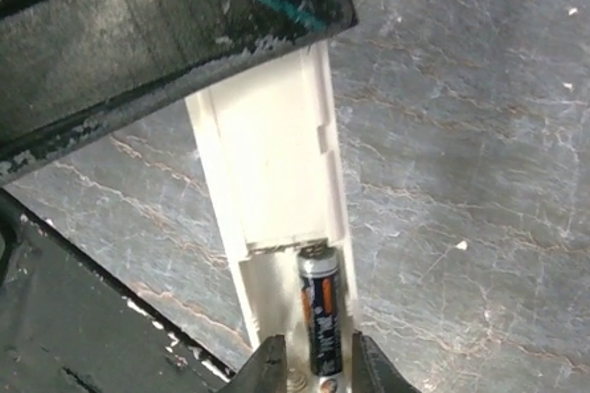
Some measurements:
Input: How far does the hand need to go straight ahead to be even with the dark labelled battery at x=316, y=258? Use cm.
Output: The dark labelled battery at x=316, y=258: 0.6 centimetres.
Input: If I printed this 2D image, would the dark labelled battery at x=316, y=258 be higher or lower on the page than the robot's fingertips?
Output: In the 2D image, the dark labelled battery at x=316, y=258 appears higher than the robot's fingertips.
